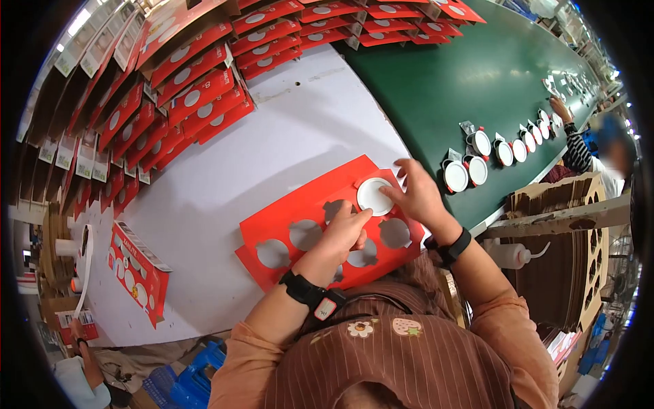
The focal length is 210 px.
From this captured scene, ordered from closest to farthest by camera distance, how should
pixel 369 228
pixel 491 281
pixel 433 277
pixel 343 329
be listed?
pixel 343 329 < pixel 491 281 < pixel 369 228 < pixel 433 277

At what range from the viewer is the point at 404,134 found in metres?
0.494

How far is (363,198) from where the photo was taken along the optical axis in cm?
39.6

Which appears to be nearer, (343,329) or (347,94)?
(343,329)

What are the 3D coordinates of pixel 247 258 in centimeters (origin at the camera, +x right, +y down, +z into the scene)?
(-16.6, 9.9, 40.3)

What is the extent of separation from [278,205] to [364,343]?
11.48 inches

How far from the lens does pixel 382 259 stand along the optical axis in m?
0.406

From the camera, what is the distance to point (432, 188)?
0.347 meters

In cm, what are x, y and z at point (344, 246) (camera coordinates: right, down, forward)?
(2.6, 5.7, 32.7)

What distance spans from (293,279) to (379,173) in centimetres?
26.4

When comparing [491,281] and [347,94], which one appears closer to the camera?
[491,281]

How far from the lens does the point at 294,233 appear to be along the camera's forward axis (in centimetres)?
46.3

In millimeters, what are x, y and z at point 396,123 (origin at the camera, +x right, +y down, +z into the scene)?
(181, -230, 500)

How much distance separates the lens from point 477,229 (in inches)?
17.18

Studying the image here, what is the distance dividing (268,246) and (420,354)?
1.222ft

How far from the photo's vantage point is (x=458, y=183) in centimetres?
43.7

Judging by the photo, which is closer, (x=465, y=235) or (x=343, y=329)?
(x=343, y=329)

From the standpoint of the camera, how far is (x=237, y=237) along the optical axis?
0.476m

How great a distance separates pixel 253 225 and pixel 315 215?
0.126 m

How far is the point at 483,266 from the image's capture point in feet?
0.884

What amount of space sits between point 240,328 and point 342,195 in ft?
0.980

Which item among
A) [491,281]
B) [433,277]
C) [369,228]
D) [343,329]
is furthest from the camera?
[433,277]

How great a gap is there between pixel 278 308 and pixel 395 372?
193mm
